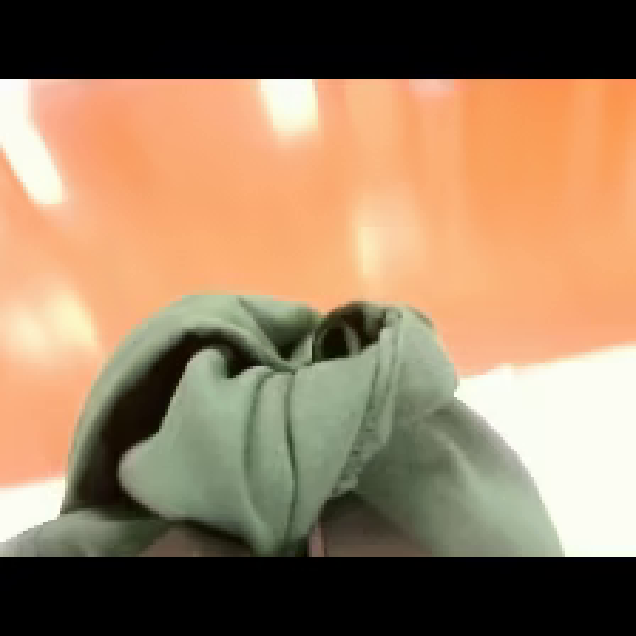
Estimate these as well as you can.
What distance separates pixel (x=384, y=538) from the camera?
[A] 140 mm
[B] 67 mm
[C] 293 mm
[D] 613 mm
-> A
